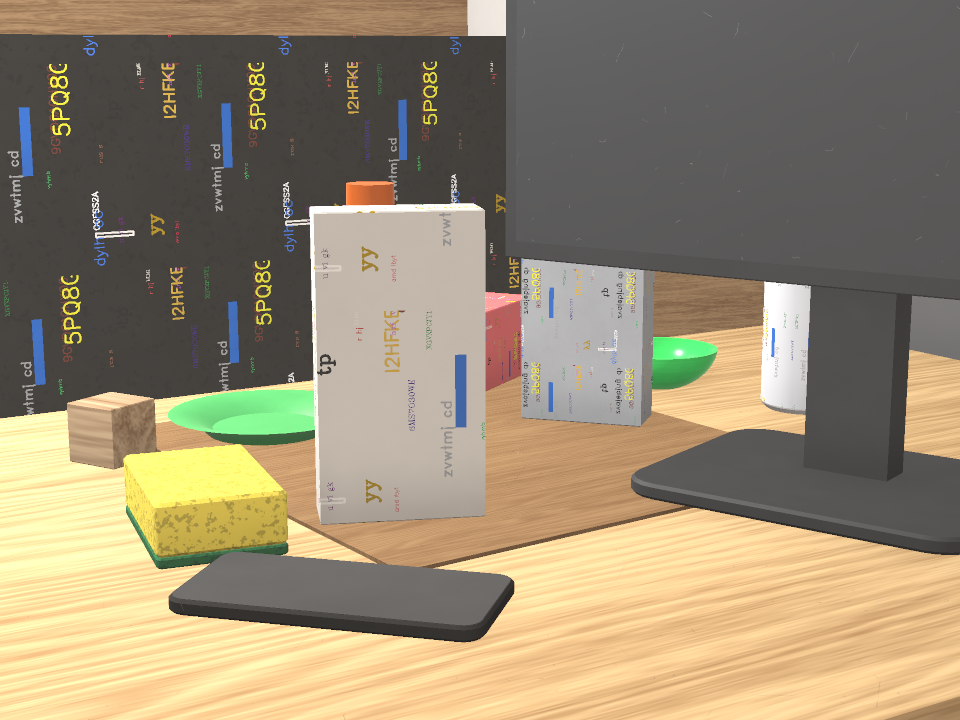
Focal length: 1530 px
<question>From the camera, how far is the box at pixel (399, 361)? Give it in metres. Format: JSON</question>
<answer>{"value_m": 0.871}</answer>
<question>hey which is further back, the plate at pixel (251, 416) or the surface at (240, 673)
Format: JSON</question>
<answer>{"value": "plate at pixel (251, 416)"}</answer>
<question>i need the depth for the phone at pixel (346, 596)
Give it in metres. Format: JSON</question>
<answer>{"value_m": 0.750}</answer>
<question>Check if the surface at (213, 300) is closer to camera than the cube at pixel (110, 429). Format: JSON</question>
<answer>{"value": false}</answer>
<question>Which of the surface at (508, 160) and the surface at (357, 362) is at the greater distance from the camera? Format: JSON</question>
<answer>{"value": "surface at (508, 160)"}</answer>
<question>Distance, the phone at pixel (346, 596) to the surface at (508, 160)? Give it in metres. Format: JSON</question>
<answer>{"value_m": 0.404}</answer>
